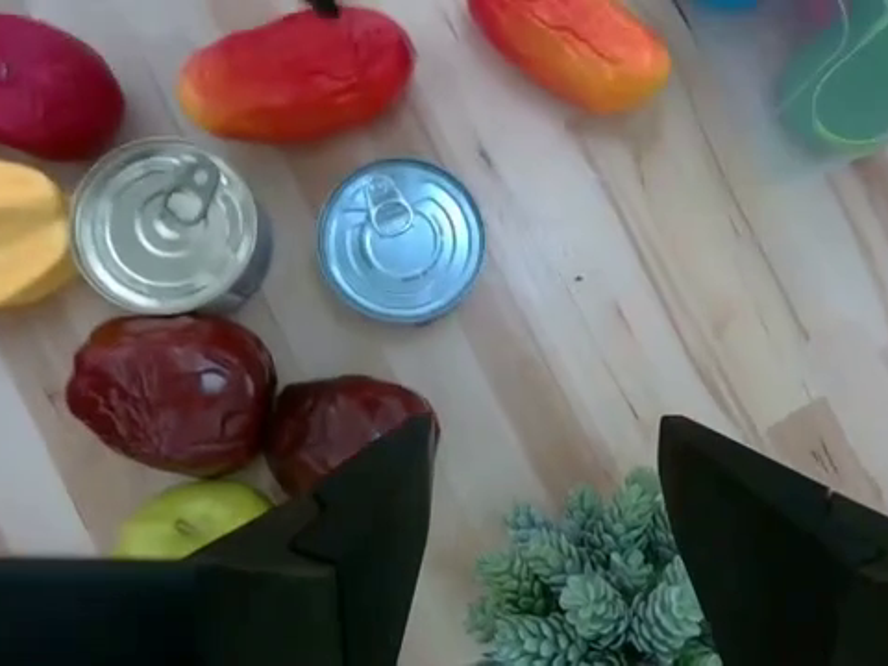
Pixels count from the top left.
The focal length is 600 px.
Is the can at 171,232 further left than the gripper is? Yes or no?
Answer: yes
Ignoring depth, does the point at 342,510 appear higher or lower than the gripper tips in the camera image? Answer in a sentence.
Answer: In the camera image, the point at 342,510 appears lower than the gripper tips.
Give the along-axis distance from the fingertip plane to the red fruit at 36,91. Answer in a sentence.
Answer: The remaining forward travel before the fingers are even with the red fruit at 36,91 is 201 millimeters.
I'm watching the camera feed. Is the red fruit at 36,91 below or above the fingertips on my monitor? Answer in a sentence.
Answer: The red fruit at 36,91 appears above the fingertips in the picture.
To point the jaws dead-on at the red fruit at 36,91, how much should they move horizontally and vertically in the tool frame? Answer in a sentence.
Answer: Depth aside, aligning with the red fruit at 36,91 needs a move of 221 millimeters left and 65 millimeters up.
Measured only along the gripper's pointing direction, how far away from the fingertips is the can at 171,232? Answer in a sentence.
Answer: In the pointing direction, the distance still to close between the jaws and the can at 171,232 is 192 millimeters.
